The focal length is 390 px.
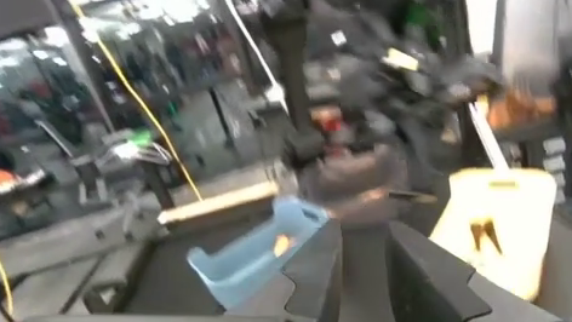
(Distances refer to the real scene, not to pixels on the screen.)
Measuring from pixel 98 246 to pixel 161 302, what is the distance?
9.226 ft

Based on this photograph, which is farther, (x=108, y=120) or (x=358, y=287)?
(x=108, y=120)

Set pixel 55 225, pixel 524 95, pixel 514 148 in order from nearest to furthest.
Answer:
pixel 514 148 → pixel 524 95 → pixel 55 225

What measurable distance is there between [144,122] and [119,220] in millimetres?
889

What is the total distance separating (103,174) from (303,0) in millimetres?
1870

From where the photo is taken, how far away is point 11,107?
3.589m

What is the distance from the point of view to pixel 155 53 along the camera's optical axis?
3585mm

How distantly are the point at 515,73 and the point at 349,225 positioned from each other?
1.101m

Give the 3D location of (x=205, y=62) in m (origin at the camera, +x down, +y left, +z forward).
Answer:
(-0.889, 0.712, 3.634)

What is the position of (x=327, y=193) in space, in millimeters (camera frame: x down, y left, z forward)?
(69, -92, 837)

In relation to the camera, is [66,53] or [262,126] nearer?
[262,126]

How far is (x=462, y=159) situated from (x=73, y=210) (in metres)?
3.744

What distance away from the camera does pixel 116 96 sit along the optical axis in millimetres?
3572

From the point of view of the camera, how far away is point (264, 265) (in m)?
0.540

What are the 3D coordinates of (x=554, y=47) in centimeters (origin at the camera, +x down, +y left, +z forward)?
(-40.0, -94.2, 128.7)

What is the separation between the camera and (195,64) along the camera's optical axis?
3.633 m

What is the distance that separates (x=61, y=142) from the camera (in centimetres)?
310.2

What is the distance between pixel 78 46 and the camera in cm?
340.6

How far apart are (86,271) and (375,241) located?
2734 mm

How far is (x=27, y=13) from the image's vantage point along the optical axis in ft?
10.774

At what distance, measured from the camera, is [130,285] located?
742mm

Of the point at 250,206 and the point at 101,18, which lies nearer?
the point at 250,206

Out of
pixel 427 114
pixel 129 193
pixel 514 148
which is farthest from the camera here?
pixel 129 193
